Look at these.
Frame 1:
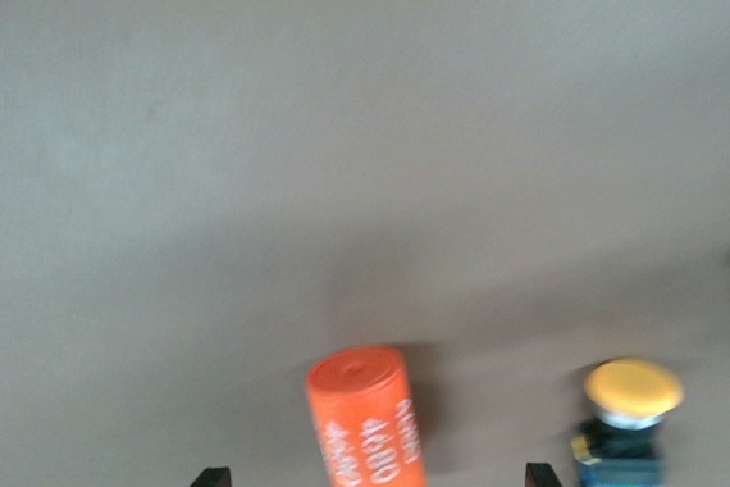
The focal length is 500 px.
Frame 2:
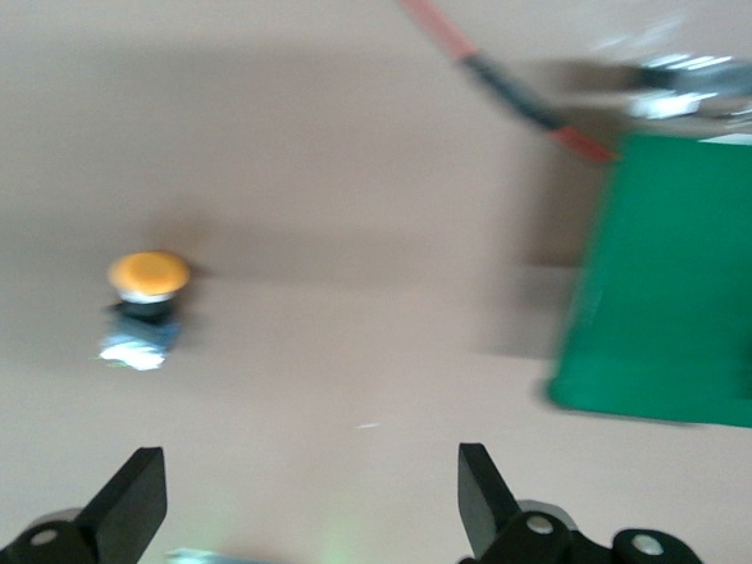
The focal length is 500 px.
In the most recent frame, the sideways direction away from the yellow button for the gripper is right.
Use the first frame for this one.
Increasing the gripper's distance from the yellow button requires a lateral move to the left.
